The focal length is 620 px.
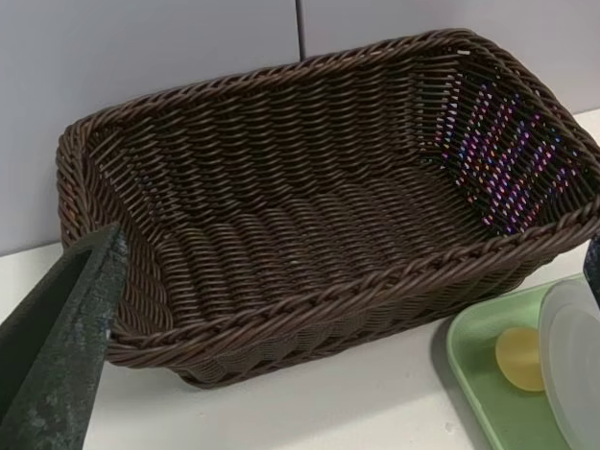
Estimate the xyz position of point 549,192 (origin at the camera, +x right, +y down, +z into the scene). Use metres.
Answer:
(0.152, -0.020, 0.377)

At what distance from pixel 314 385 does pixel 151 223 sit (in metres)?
0.166

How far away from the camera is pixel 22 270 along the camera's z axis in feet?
1.518

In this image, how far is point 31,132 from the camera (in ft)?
1.352

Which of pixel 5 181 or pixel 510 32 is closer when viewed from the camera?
pixel 5 181

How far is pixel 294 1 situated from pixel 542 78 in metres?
0.224

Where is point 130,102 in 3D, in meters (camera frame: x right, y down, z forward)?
(-0.110, -0.079, 0.409)

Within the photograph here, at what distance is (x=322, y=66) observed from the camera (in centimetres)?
42.4

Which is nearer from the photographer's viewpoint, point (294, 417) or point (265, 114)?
point (294, 417)

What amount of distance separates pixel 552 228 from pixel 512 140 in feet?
0.358

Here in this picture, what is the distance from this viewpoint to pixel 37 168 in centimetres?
43.1

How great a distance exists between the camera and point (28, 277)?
1.502 feet

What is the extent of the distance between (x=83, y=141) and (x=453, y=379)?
0.889 ft

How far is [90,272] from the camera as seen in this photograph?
0.104m

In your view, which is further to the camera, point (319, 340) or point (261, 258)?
point (261, 258)

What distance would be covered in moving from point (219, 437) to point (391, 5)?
0.978 ft

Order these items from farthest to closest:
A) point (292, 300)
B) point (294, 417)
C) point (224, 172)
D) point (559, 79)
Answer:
1. point (559, 79)
2. point (224, 172)
3. point (294, 417)
4. point (292, 300)

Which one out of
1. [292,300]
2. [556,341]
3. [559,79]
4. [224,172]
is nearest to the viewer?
[292,300]

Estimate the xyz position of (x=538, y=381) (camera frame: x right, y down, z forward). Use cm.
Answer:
(13.5, 8.9, 34.3)

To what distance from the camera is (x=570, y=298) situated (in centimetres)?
30.3

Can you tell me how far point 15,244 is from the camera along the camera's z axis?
0.470 meters

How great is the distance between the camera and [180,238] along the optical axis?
1.479 feet

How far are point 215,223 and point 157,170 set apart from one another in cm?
5.9
